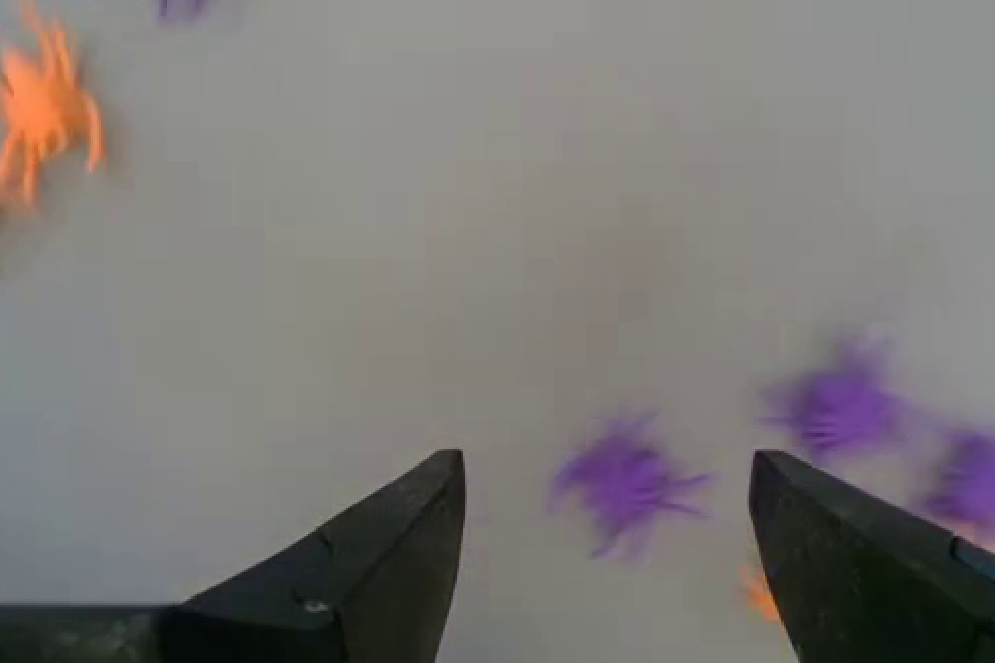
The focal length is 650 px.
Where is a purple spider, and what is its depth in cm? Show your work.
Position in the image: (840, 412)
Endpoints: (767, 423), (884, 385)
Size in pixels = sqrt((884 - 767)^2 + (423 - 385)^2) = 123 px
Real size ≈ 2.7 cm
Depth = focal length * real size / size in pixels = 650 * 2.7 / 123 = 14.3 cm
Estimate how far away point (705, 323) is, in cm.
14.3
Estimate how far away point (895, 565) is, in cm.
6.7
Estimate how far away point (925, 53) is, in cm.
13.0
